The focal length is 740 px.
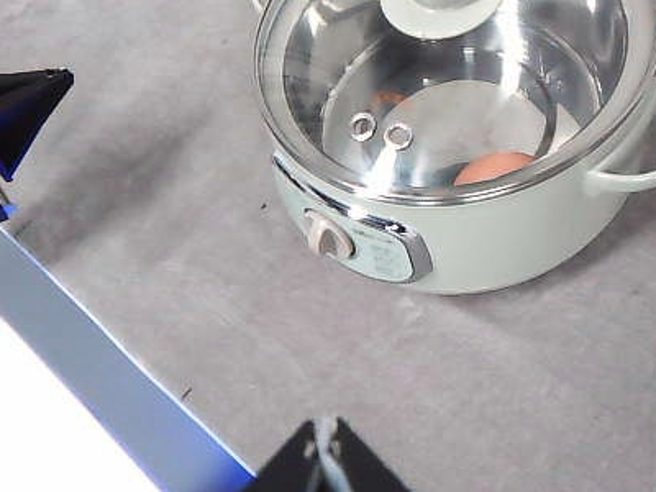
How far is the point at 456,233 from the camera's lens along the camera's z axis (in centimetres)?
42.0

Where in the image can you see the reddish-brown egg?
[496, 169]

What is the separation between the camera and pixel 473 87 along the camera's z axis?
549mm

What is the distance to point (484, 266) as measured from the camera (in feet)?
1.485

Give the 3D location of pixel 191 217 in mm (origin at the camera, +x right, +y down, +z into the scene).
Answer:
(-110, -23, 596)

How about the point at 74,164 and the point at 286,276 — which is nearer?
the point at 286,276

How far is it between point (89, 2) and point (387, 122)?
364mm

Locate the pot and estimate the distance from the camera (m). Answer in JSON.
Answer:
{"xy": [476, 218], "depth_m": 0.407}

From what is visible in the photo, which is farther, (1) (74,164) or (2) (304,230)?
(1) (74,164)

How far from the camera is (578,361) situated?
1.558 feet

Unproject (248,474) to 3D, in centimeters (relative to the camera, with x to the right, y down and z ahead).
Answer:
(-5.3, 15.4, 48.7)

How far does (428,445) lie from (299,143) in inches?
8.21

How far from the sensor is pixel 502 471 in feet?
1.488

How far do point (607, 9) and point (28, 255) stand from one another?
0.465 m

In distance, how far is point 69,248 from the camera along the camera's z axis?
60.7 cm

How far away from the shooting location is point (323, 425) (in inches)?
4.80

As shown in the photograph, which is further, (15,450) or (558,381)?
(15,450)

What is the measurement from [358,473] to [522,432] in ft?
1.266

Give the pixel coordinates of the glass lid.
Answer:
(460,43)

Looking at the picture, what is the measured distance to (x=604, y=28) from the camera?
17.89 inches
